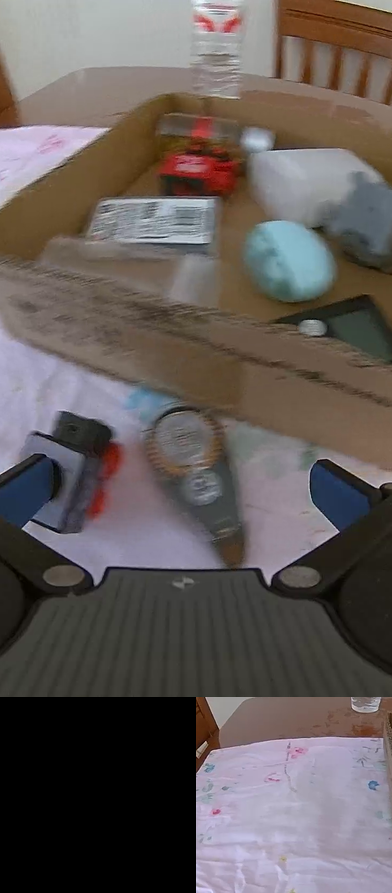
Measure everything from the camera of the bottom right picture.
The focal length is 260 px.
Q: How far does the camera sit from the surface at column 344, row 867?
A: 25.8 cm.
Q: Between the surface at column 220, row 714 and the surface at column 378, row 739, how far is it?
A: 123.0 cm.
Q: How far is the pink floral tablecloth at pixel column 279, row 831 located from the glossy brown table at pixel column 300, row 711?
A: 36.4 cm.
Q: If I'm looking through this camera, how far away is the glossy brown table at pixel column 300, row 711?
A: 58.6 cm.
